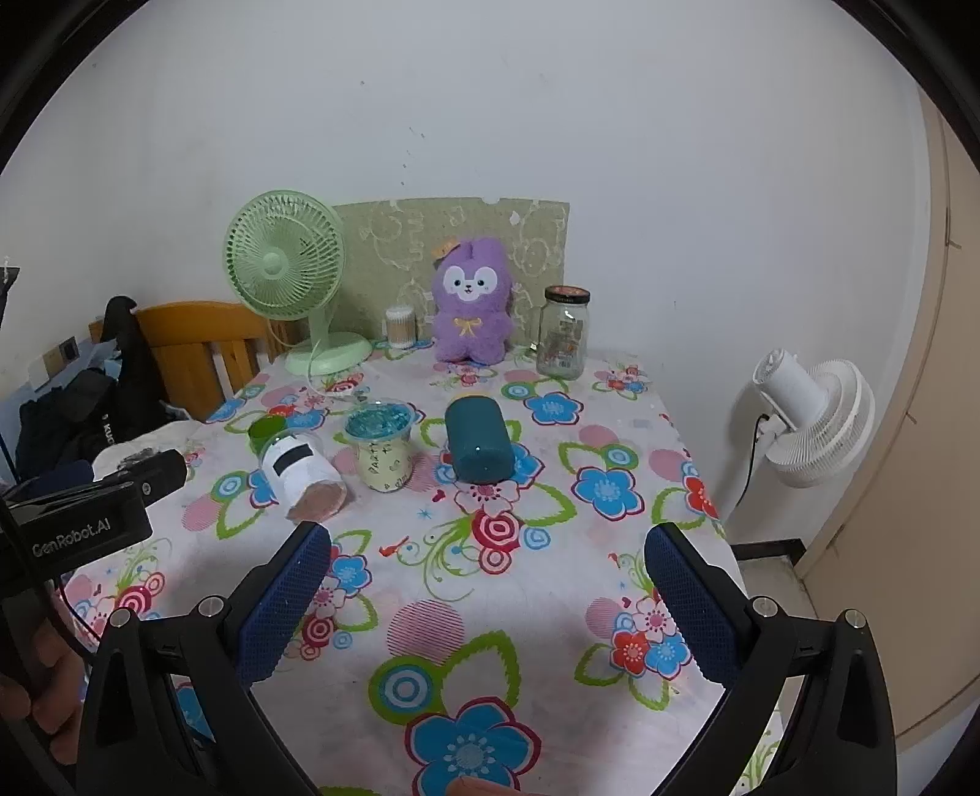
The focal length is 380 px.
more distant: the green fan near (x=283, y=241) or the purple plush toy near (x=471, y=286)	purple plush toy
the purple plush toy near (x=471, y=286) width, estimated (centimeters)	12
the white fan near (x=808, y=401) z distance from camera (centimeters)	52
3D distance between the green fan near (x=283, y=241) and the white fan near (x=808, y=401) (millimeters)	942
